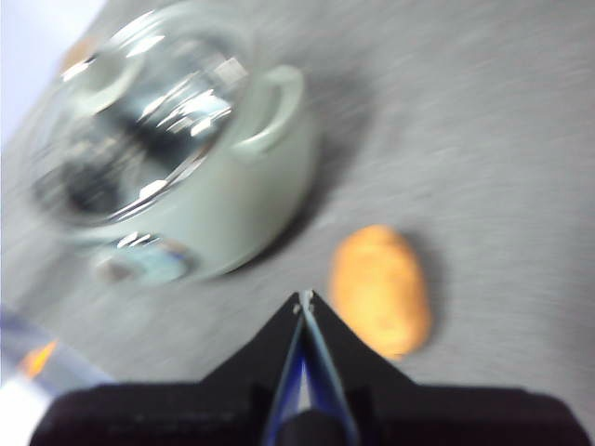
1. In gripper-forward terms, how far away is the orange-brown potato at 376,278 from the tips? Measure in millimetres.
142
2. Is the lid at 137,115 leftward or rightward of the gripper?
left
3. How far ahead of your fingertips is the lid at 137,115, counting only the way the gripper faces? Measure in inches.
13.3
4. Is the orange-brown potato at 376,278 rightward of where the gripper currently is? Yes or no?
Yes
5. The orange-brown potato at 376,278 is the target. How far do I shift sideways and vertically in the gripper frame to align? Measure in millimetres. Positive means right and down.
51, 70
